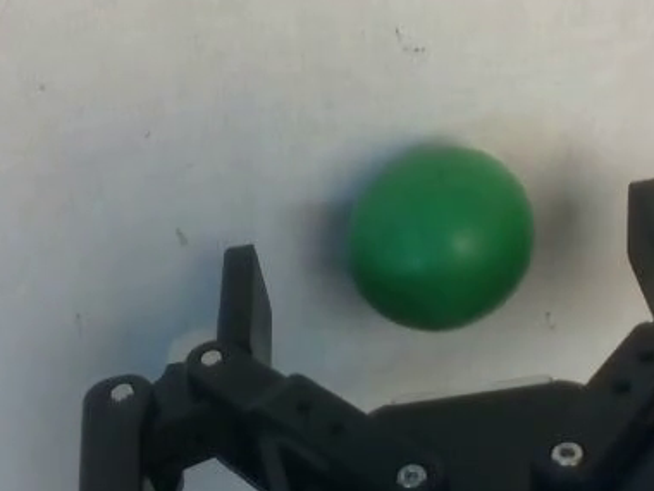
For the green ball, the width is 4 centimeters.
